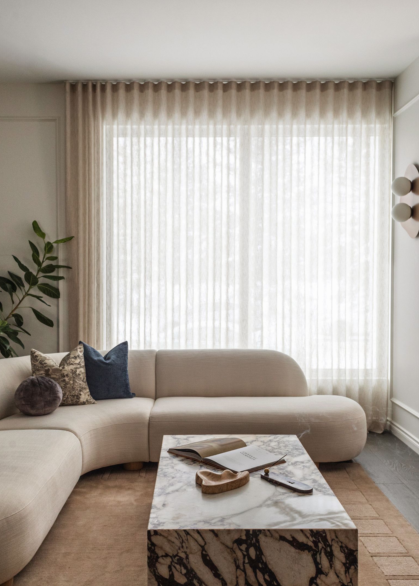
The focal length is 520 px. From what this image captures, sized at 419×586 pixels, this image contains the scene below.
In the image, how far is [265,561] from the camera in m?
1.69

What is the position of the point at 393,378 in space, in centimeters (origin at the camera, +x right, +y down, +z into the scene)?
(154, 72, 441)

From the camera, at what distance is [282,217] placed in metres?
4.46

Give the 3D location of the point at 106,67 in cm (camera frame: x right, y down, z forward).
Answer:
(-81, -176, 411)

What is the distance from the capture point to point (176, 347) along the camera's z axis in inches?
174

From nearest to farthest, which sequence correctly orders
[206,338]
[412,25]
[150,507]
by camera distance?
[150,507] → [412,25] → [206,338]

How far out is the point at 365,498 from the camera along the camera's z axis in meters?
2.91

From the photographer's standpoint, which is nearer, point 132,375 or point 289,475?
point 289,475

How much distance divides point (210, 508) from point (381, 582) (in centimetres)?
79

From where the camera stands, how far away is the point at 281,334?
4450mm

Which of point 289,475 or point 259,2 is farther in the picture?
point 259,2

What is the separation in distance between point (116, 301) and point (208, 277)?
2.65ft

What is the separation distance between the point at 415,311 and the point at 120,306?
2340 mm

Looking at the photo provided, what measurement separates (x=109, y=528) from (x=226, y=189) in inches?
113

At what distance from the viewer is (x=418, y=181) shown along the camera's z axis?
388cm

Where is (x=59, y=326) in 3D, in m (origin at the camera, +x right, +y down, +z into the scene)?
(-1.29, 0.29, 4.44)

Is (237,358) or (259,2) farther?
(237,358)

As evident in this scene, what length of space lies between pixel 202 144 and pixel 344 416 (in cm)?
249

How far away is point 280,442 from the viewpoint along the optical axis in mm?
2682

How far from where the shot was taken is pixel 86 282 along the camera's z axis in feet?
14.4

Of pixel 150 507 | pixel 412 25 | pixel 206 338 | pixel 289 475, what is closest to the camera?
pixel 289 475

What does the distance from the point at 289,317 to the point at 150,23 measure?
2.44m

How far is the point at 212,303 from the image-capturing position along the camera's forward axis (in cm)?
443
